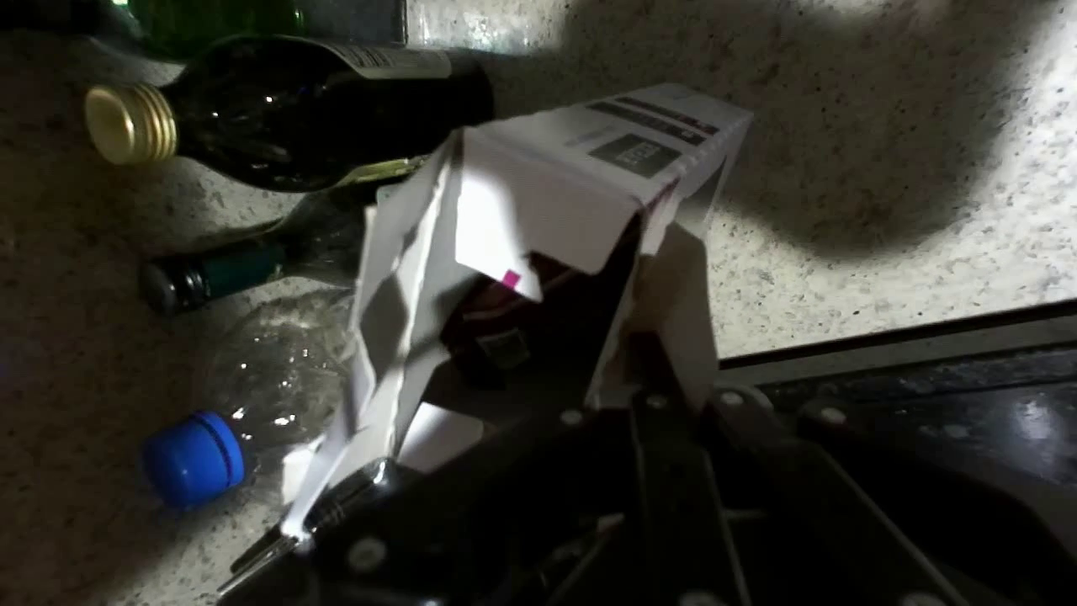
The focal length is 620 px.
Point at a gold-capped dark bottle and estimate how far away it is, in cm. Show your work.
Pixel: (294, 108)
Opposite edges: (281, 192), (296, 37)
Size in the image = sqrt((296 - 281)**2 + (192 - 37)**2) = 156 px
True size ~ 8.2 cm
Depth = focal length * true size / size in the image = 620 * 8.2 / 156 = 32.6 cm
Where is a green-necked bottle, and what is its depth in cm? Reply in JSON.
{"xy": [247, 265], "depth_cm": 33.8}
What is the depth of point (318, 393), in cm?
39.3
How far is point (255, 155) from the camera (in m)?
0.319
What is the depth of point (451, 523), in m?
0.092
